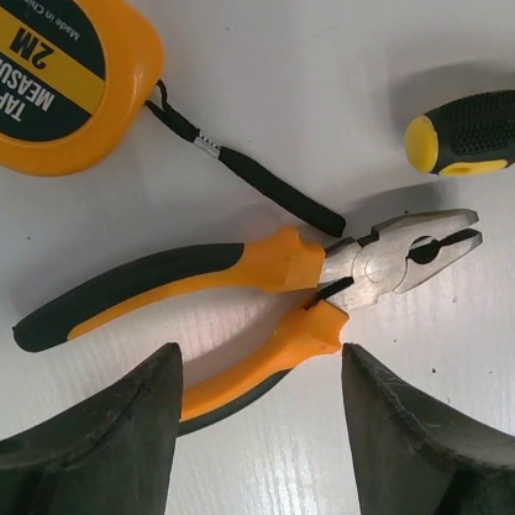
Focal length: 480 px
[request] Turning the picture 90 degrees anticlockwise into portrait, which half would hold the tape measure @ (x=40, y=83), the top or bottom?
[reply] Bottom.
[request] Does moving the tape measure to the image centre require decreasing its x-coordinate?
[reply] No.
